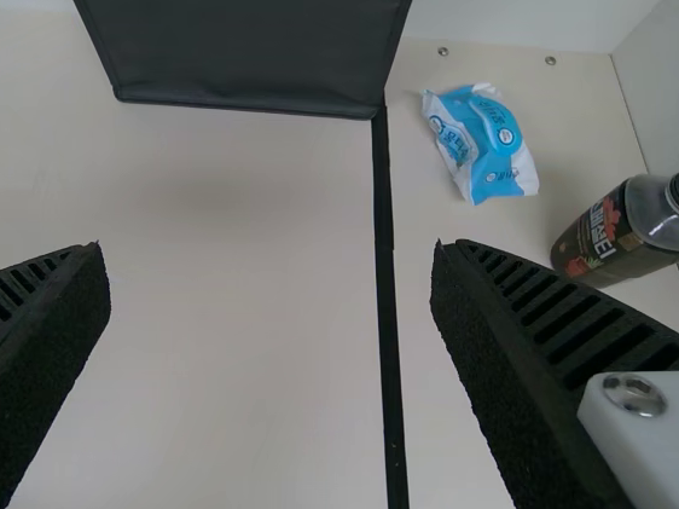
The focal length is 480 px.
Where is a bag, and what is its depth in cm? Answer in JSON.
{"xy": [250, 22], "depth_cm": 42.9}
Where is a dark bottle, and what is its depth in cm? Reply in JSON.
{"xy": [632, 233], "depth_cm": 36.9}
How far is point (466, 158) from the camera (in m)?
0.484
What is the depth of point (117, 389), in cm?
39.9
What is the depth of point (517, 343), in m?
0.077
